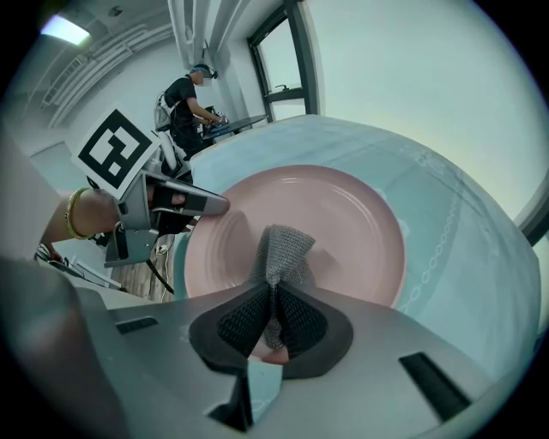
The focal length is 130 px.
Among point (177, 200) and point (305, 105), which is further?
point (305, 105)

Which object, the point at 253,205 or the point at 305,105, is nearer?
the point at 253,205

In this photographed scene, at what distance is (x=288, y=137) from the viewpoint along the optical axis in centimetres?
43.3

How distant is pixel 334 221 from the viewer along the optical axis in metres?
0.170

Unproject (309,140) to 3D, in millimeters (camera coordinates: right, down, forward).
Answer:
(116, -254, 378)

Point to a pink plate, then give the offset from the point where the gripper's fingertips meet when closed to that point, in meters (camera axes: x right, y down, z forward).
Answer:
(343, 241), offset (0.096, -0.023, 0.045)

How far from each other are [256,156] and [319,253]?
33.2 centimetres

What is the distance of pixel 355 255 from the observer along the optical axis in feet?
0.446

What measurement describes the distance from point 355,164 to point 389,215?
0.172m

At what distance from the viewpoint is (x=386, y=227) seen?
0.127 metres

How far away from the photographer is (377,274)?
10.8 centimetres

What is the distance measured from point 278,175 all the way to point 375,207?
160 mm

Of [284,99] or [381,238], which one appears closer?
[381,238]

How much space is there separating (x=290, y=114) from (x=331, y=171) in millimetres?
1705

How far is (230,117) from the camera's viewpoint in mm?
2135

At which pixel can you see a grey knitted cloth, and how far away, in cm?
(282,251), 11.2 cm

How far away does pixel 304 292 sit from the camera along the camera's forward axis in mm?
76

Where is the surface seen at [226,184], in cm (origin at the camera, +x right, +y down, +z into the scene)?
(-11.5, -8.0, 29.5)

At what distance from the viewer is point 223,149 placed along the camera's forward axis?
1.695 ft
